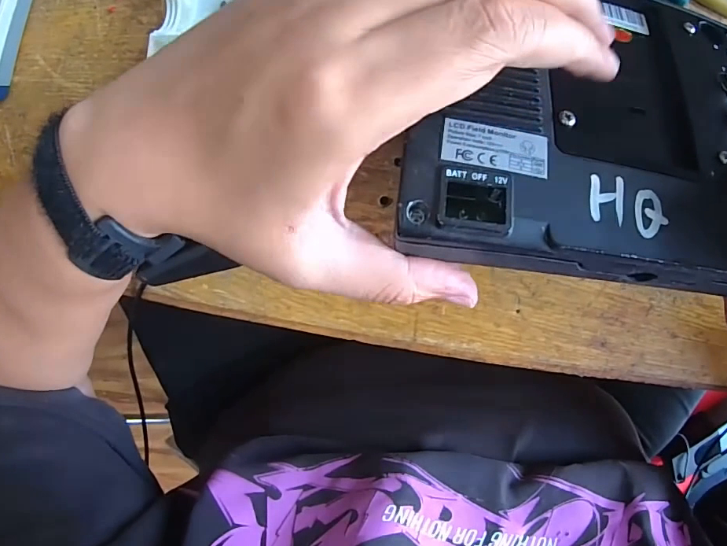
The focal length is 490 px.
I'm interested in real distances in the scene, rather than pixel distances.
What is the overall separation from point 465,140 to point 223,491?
0.247 meters

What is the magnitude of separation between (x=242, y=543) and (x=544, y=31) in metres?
0.282

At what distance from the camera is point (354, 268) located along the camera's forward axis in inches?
6.66

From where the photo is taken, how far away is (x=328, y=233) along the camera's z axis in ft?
0.538

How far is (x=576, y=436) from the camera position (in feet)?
1.121

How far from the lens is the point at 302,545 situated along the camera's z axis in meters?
0.244

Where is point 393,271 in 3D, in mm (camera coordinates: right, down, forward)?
(10, -1, 171)

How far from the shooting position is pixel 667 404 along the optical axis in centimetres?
41.8

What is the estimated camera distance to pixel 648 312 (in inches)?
9.90

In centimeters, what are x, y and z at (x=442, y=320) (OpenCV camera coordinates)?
(4.3, 2.6, 26.3)

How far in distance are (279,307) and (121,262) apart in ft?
0.352

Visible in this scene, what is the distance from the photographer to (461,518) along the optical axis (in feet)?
0.862

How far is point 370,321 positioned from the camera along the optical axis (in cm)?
26.8

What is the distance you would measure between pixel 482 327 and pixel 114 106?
212 mm

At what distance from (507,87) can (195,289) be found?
20.0 cm

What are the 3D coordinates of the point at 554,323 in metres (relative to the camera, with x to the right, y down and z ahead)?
(0.108, 0.029, 0.259)

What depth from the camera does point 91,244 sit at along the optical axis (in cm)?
16.7

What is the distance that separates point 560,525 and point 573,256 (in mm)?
210
